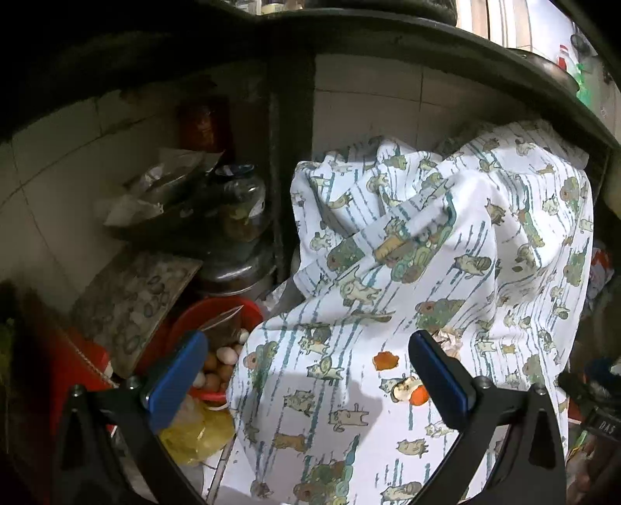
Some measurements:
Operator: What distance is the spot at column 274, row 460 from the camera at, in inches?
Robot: 8in.
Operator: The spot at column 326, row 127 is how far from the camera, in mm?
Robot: 593mm.
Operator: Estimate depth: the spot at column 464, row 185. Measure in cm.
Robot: 18cm.
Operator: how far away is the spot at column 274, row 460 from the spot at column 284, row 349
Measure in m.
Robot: 0.15m.
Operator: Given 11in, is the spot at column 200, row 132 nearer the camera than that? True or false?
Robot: False.
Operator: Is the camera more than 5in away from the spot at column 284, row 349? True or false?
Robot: True.
